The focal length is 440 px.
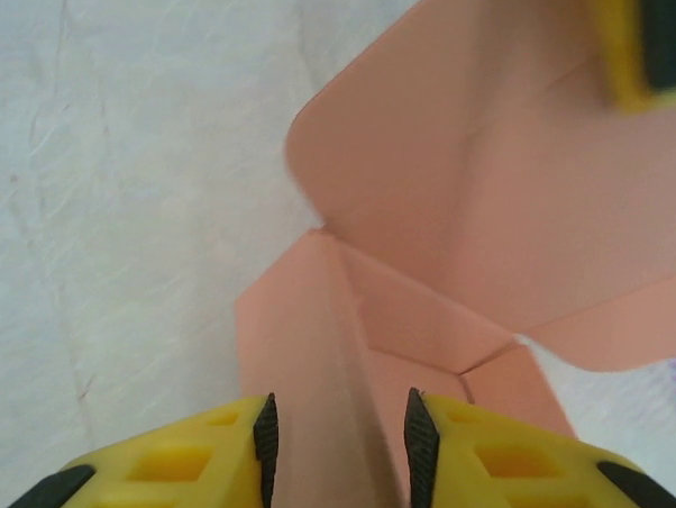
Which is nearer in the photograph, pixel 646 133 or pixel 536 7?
pixel 536 7

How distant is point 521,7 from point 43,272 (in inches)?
6.15

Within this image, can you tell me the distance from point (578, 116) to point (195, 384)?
0.151 m

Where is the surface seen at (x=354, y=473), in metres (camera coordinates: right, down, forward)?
(0.003, 0.047, 0.093)

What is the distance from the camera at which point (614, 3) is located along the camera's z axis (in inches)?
2.50

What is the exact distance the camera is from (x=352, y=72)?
8.7 cm

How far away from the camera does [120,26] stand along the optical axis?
17.6 cm

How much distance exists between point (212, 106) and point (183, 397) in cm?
12.1

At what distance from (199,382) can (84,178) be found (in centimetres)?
8.6

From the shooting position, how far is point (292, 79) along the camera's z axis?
218 millimetres

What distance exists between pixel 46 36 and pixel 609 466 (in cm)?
20.7

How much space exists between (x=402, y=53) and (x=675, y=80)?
44mm

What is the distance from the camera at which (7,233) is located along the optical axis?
143 millimetres

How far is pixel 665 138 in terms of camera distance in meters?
0.111

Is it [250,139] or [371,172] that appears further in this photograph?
[250,139]

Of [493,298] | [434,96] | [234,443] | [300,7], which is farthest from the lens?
[300,7]

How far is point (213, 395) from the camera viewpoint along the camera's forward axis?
0.169m

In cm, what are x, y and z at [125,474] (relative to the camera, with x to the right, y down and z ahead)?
(-3.0, 3.1, 6.1)

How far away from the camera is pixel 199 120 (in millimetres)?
187

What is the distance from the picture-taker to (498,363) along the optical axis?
0.233 metres

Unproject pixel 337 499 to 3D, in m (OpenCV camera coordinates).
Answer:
(0.000, 0.052, 0.093)

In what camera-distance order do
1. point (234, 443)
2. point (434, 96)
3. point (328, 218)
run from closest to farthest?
point (234, 443), point (434, 96), point (328, 218)

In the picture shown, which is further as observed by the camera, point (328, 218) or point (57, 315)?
point (57, 315)
